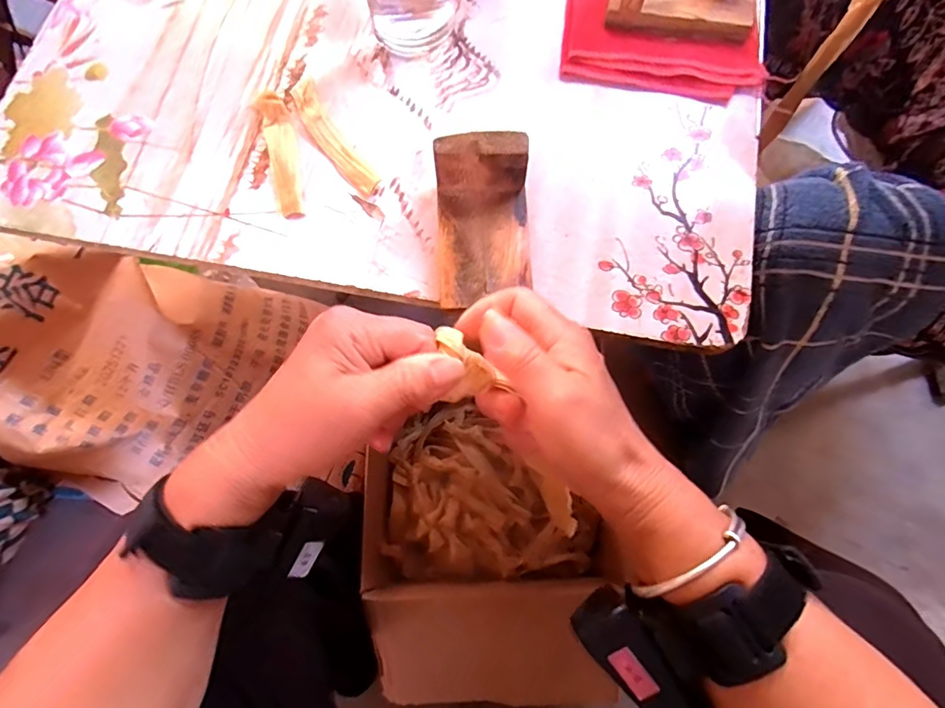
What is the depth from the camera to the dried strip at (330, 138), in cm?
38.4
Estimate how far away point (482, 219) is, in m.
0.302
